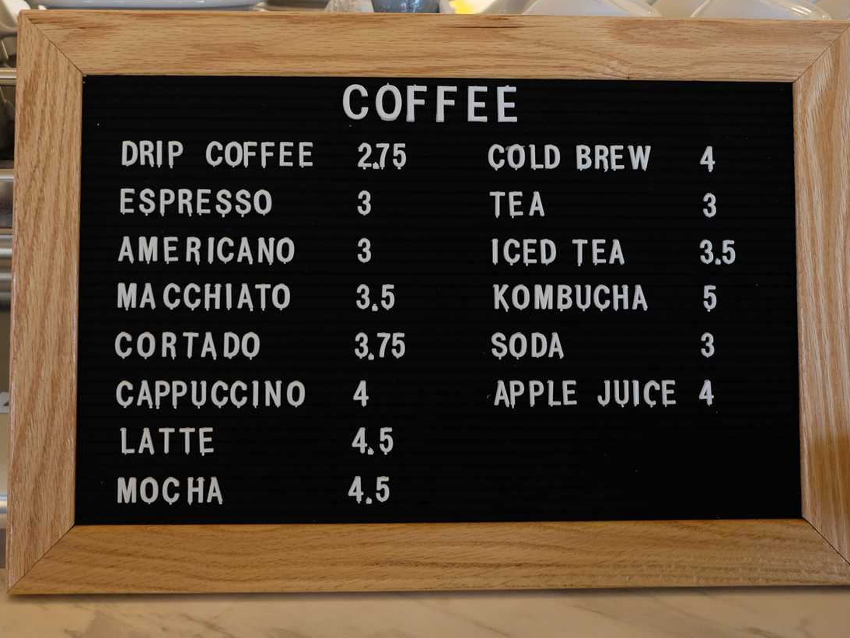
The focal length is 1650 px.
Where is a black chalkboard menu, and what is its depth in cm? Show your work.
Position in the image: (431, 298)
Edges: (79, 298), (790, 304)
Size in pixels = √((790 - 79)² + (304 - 298)²) = 711 px
Actual size ≈ 38.9 cm
Depth = focal length · actual size / size in pixels = 1650 · 38.9 / 711 = 90.3 cm
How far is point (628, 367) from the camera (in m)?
0.903
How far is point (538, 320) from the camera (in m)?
0.904
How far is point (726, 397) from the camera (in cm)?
90.3
